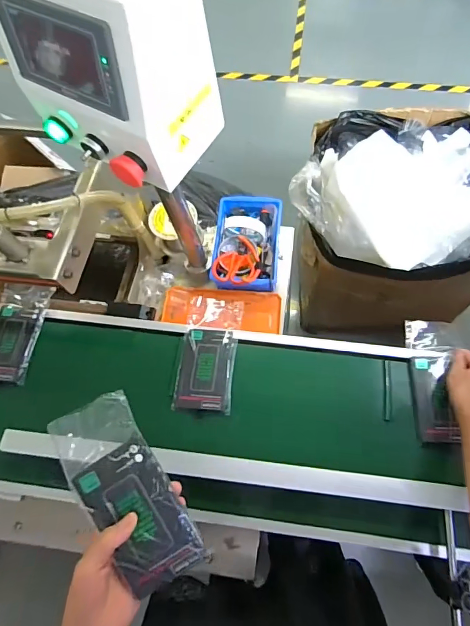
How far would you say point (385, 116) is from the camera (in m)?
1.095

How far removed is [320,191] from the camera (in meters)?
1.005

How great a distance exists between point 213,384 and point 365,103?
5.929ft

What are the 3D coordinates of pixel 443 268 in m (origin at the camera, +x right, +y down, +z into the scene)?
(0.502, -0.114, 0.902)

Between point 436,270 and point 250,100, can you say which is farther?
point 250,100

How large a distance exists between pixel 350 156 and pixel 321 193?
132mm

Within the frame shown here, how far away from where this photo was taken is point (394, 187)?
1006 millimetres

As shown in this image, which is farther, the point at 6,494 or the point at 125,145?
the point at 6,494

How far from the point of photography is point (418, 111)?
3.529 ft

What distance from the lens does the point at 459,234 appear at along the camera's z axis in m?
0.971

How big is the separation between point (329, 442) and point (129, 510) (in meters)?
0.476

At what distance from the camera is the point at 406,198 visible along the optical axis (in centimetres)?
101.0

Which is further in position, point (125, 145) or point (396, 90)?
point (396, 90)

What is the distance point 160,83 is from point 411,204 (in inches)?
33.49

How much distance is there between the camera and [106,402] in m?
0.449

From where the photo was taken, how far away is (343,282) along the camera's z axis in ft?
4.047

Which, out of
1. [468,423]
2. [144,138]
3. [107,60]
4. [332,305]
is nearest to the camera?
[107,60]

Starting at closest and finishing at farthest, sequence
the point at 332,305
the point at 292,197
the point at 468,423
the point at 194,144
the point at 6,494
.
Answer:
1. the point at 194,144
2. the point at 468,423
3. the point at 6,494
4. the point at 292,197
5. the point at 332,305

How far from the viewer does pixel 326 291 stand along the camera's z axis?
1284 mm

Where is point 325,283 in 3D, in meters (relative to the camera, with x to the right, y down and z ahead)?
(0.301, -0.108, 1.258)

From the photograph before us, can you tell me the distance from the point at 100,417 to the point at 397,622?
1.136 metres

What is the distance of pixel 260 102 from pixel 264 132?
135 millimetres

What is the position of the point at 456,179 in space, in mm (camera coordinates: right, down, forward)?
(618, -379, 1016)
